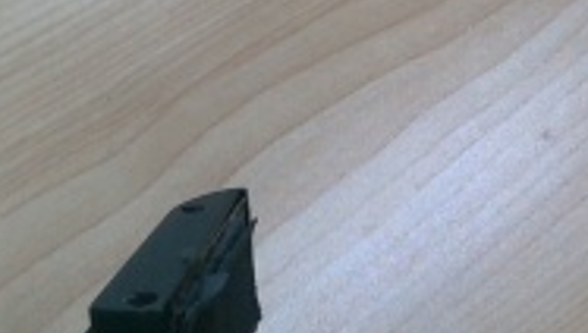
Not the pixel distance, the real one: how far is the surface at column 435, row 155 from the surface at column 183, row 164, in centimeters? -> 6.4 centimeters
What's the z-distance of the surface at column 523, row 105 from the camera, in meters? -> 0.182 meters
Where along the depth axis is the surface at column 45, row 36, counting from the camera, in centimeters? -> 19.9 centimeters
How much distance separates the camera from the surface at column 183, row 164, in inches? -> 7.0 inches
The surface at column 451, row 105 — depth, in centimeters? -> 18.3 centimeters
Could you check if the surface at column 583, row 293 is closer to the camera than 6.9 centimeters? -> No
